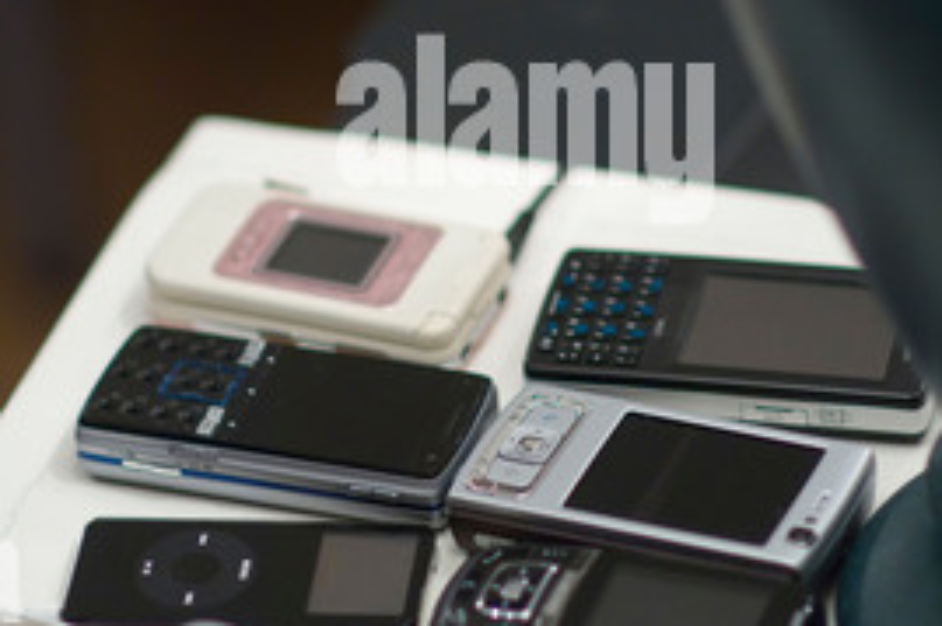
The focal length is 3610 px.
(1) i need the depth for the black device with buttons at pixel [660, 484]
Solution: about 86.7 cm
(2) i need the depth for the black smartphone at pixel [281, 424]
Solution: about 89.2 cm
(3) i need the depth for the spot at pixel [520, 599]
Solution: about 83.1 cm
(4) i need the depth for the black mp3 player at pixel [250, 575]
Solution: about 86.7 cm
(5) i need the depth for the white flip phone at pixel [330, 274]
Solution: about 94.9 cm
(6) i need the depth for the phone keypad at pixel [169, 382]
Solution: about 90.6 cm
